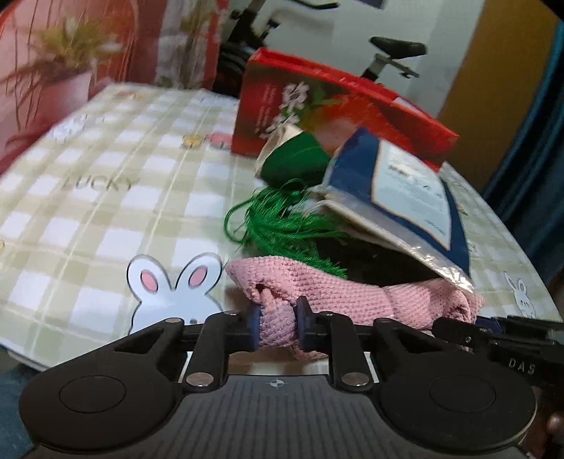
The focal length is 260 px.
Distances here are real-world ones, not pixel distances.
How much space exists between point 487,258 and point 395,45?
2.968 ft

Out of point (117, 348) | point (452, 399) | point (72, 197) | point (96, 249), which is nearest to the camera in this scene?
point (452, 399)

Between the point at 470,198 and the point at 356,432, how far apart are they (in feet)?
2.077

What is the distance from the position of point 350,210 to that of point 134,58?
676mm

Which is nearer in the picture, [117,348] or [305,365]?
[117,348]

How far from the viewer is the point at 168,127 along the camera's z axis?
345mm

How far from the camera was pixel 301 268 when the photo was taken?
154 mm

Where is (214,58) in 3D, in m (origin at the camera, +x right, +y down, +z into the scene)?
(-0.266, -0.688, 0.871)

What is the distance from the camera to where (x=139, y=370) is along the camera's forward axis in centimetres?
5.6

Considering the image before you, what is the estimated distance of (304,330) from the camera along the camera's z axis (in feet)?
0.327

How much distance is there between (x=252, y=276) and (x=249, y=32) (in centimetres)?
115.6

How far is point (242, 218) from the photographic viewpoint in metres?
0.242

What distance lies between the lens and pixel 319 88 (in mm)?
270

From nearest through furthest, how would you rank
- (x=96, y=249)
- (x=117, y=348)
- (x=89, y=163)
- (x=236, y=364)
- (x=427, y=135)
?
(x=117, y=348) → (x=236, y=364) → (x=96, y=249) → (x=89, y=163) → (x=427, y=135)

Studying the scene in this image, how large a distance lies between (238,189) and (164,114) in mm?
233

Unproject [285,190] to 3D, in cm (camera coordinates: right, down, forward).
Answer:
(0.3, -3.3, 22.3)

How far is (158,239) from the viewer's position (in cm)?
19.9

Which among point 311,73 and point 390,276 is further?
point 311,73

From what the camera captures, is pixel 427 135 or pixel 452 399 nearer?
pixel 452 399

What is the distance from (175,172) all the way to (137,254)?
0.391 ft

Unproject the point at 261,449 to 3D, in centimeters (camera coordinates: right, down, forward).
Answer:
(-0.4, 4.1, 3.7)

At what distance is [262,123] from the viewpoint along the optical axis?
11.76 inches

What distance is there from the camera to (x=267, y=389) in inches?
2.18
